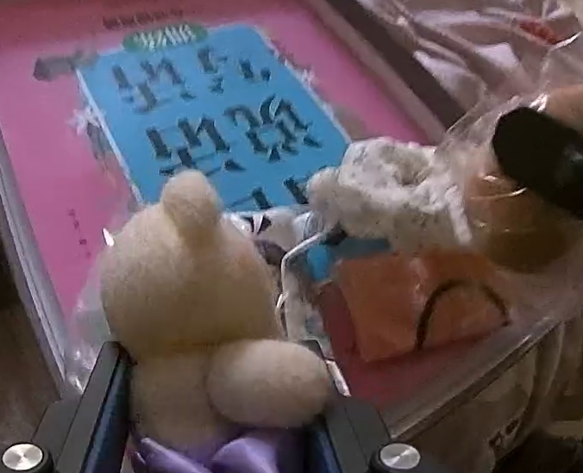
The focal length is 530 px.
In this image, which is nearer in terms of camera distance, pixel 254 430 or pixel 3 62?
pixel 254 430

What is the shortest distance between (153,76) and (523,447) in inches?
11.14

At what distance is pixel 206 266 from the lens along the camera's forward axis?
10.2 cm

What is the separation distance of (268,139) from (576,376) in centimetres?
22.2

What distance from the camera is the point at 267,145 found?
0.249 m

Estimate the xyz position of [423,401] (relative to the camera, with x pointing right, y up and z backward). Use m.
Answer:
(0.050, -0.061, -0.186)

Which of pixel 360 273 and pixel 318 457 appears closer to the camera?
pixel 318 457

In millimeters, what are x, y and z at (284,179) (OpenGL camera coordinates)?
(-3, 26, -241)

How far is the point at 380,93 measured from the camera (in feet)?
0.965

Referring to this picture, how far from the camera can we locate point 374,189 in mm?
171

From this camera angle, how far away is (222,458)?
9.2cm

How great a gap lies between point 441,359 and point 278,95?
15.4 centimetres

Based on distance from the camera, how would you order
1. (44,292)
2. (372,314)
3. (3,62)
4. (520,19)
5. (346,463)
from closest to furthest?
(346,463) < (44,292) < (372,314) < (3,62) < (520,19)

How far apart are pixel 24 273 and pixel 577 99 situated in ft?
0.566

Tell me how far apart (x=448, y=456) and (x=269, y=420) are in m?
0.158

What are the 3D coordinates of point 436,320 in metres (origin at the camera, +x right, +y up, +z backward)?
(0.058, -0.033, -0.205)

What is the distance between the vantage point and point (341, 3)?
11.94 inches

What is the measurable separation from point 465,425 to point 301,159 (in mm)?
146

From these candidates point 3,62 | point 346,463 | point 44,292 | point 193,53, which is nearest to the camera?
point 346,463

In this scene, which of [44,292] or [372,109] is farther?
[372,109]

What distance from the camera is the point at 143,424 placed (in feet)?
0.322

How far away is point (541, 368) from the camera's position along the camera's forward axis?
9.79 inches

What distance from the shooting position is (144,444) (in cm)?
9.5
